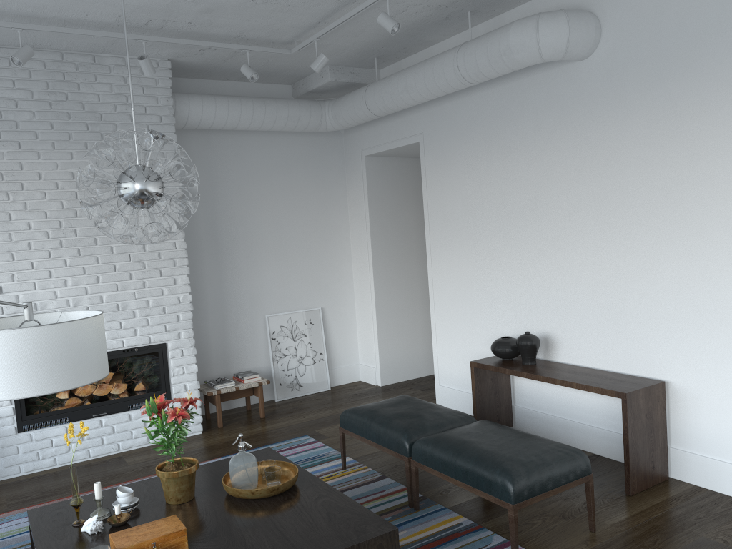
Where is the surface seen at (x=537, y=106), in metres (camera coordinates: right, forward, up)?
(1.24, 4.58, 1.22)

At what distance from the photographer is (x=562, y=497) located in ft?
12.4

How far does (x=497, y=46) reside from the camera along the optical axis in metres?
4.26

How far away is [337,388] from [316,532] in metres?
4.12

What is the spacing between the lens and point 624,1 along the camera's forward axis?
392 centimetres

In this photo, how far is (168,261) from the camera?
5.36m

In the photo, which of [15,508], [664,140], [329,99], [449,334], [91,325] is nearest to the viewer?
[91,325]

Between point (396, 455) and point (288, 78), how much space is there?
4010 mm

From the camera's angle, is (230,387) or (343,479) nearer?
(343,479)

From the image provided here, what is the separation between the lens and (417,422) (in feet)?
12.9

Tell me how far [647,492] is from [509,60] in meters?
2.86

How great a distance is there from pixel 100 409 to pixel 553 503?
11.6 feet

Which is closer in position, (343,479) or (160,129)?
(343,479)

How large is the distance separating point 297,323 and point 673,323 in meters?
3.80

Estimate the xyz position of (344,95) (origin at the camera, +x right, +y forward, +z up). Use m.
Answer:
(-0.21, 6.13, 1.73)

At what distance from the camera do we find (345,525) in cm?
274

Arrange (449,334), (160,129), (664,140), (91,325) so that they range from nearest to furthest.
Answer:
(91,325) → (664,140) → (160,129) → (449,334)

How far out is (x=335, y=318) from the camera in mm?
6913

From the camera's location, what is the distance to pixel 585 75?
166 inches

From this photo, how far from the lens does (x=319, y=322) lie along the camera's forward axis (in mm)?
6764

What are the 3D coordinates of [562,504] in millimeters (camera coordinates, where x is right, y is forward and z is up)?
(1148, 3695, -1339)

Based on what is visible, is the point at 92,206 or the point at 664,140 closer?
the point at 92,206

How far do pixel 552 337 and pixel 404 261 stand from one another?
2490 millimetres
